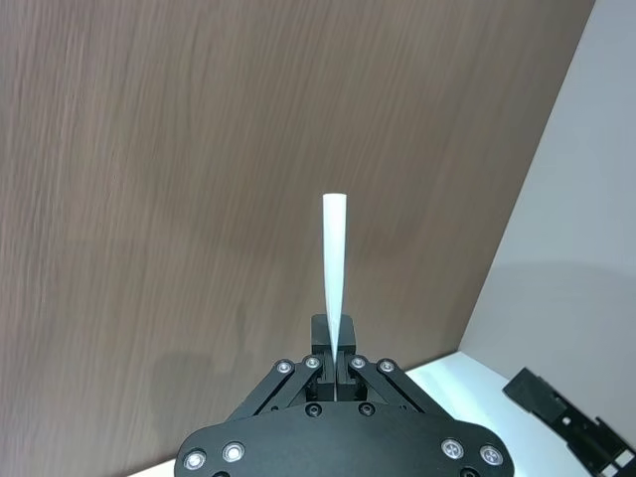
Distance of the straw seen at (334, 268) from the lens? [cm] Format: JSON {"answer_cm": 16.4}
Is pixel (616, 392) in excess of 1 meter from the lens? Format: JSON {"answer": false}
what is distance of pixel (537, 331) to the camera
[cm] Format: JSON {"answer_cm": 62.7}
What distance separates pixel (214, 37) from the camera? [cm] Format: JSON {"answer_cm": 25.5}
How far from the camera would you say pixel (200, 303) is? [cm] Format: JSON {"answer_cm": 32.5}
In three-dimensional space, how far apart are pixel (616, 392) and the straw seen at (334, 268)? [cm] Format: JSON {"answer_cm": 60.0}
